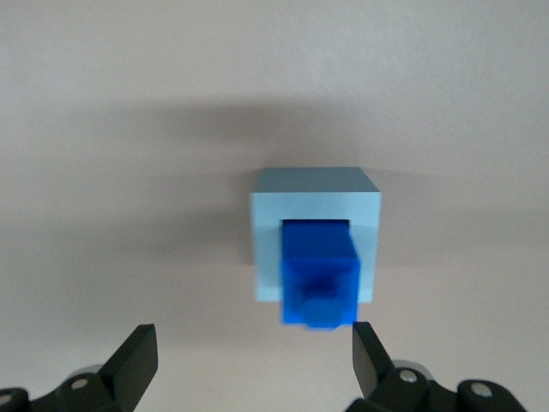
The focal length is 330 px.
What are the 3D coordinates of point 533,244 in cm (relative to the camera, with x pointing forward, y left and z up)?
(32.2, -25.1, -3.7)

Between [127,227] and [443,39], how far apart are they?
0.338 meters

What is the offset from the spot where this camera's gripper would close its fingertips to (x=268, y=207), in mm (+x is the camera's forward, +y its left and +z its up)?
(83, -2, 53)

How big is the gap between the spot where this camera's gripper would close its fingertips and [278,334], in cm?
23.4

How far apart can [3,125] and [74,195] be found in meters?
0.087

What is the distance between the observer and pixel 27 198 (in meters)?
0.332

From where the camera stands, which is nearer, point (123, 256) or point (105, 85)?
point (105, 85)

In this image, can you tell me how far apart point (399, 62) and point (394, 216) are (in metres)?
0.139

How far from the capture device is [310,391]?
396 millimetres

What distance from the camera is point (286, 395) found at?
39.9 cm

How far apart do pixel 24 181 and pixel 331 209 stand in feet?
1.004

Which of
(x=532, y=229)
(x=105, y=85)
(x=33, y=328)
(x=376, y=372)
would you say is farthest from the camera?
(x=33, y=328)

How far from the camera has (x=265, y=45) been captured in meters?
0.277

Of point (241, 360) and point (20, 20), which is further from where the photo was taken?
point (241, 360)

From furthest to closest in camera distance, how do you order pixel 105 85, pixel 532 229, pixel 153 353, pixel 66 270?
pixel 66 270 → pixel 532 229 → pixel 105 85 → pixel 153 353

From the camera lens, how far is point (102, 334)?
383 mm

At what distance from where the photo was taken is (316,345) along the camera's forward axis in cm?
37.3

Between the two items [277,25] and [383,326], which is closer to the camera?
[277,25]

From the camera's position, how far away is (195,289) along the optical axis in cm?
35.7

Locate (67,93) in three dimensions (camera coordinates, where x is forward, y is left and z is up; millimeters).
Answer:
(297, 192, 102)

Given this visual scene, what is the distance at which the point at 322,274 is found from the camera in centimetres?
19.1

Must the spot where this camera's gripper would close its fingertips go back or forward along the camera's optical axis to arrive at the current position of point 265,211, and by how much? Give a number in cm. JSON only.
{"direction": "forward", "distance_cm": 8.4}

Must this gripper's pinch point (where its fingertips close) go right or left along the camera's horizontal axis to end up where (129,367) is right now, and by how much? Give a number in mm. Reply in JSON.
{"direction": "left", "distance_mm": 42}

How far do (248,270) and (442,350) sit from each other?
23.6 cm

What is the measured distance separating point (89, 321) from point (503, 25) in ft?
1.640

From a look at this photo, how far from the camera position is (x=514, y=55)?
27.0 cm

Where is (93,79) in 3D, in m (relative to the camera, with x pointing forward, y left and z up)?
(0.292, 0.164, 0.113)
